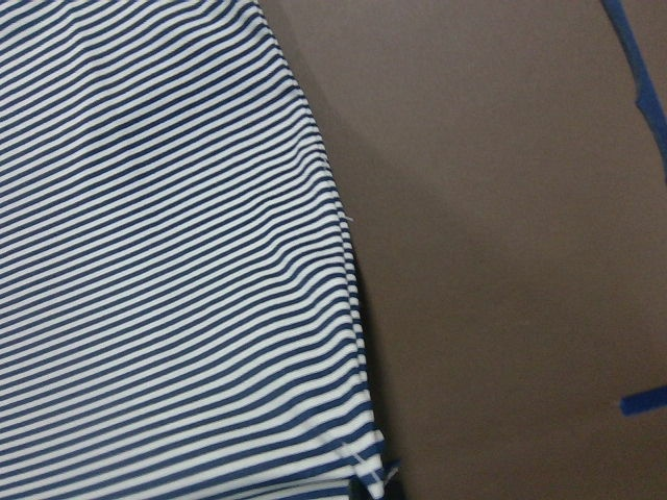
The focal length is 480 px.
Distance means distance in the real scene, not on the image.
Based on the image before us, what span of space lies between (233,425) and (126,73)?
0.212 m

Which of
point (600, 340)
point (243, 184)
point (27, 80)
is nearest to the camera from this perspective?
point (600, 340)

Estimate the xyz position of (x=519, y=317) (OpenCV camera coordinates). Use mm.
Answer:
(94, 35, 245)

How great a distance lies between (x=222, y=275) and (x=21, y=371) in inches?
5.96

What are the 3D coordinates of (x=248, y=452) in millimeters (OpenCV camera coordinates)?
(-46, 108, 255)

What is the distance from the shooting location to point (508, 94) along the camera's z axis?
0.240 metres

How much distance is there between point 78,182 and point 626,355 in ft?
1.046

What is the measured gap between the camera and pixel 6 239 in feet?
1.004

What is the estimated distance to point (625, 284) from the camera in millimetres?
234

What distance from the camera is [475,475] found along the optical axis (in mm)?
251

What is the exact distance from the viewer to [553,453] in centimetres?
24.3

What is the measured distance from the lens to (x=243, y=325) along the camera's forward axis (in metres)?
0.268

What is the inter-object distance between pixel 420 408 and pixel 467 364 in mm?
35

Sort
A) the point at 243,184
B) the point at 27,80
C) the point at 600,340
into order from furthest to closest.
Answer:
the point at 27,80 → the point at 243,184 → the point at 600,340

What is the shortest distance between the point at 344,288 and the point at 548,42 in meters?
0.157

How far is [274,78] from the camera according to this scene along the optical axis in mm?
262

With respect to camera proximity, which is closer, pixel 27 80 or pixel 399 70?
pixel 399 70

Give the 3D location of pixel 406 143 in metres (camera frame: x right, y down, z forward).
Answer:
(0.038, -0.055, 0.251)

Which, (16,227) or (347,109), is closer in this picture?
(347,109)

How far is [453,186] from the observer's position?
0.812 feet

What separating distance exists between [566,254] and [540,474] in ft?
0.368

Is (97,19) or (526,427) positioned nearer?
(526,427)

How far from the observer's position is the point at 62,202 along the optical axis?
11.70 inches
